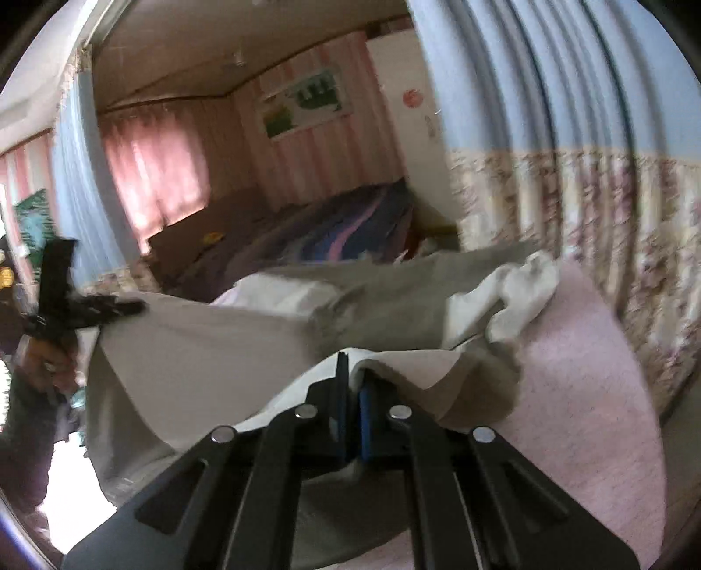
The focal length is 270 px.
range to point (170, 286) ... 2269 millimetres
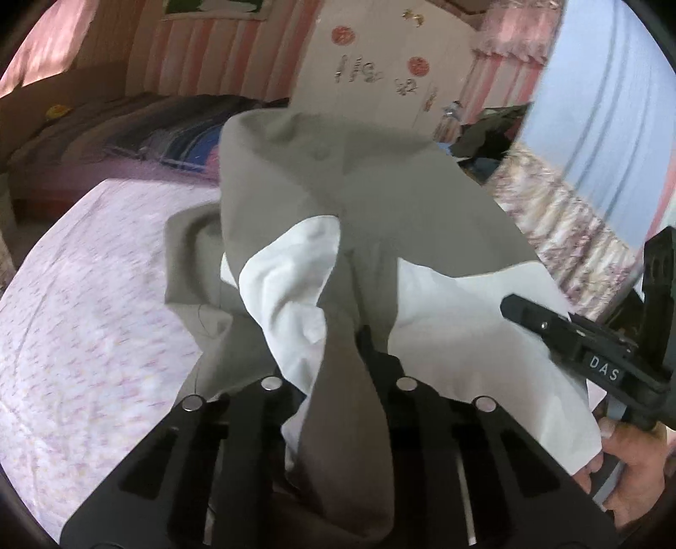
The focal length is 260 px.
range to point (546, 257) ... 560 millimetres
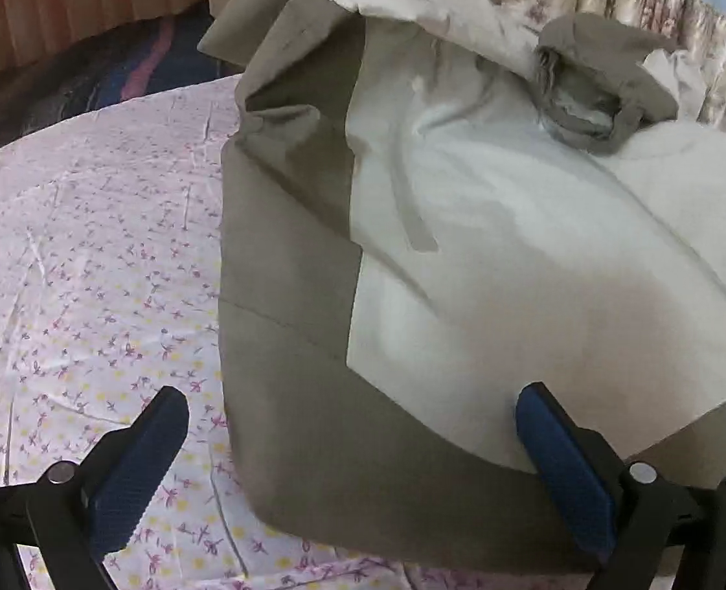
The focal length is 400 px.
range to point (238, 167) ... 210 millimetres
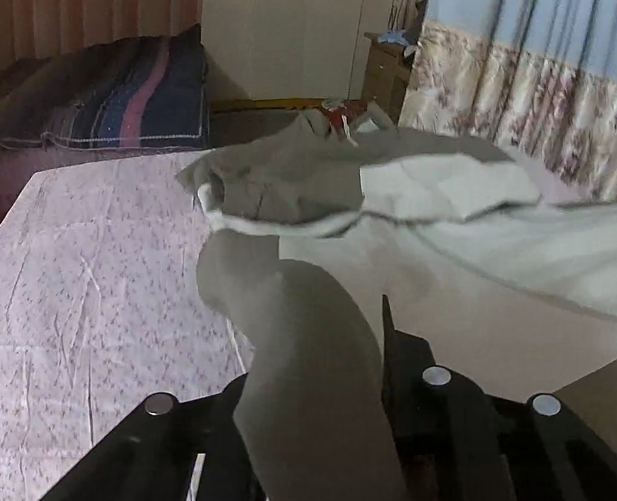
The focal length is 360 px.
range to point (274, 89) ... 2574 millimetres
